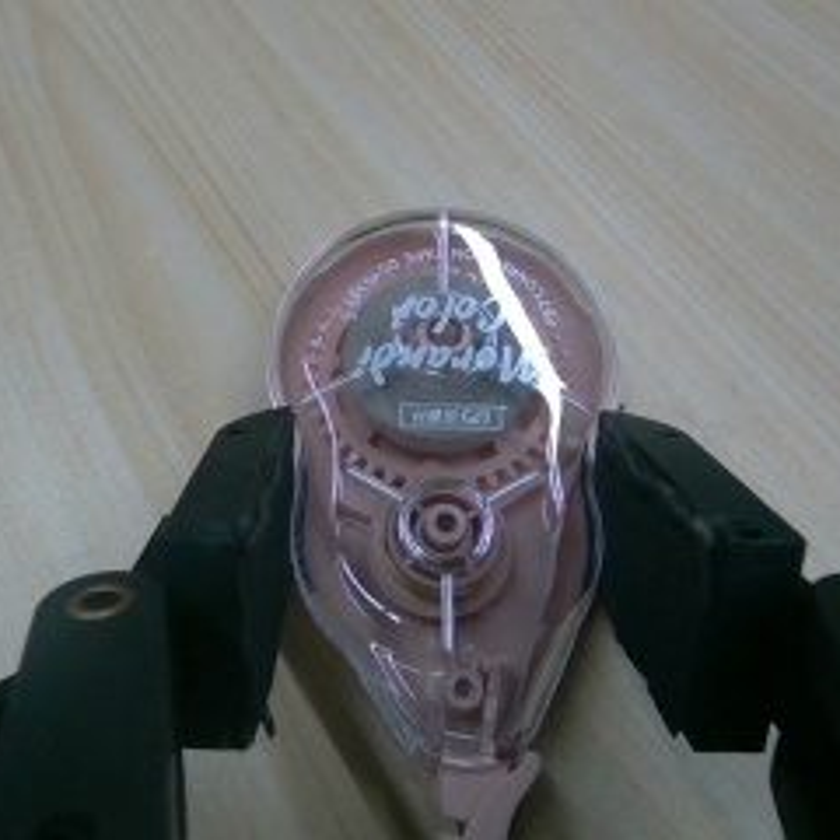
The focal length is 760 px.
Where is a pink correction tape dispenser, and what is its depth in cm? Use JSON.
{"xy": [439, 341], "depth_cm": 9.4}
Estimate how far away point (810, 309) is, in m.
0.13
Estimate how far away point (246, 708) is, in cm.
7.1
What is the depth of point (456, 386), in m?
0.09
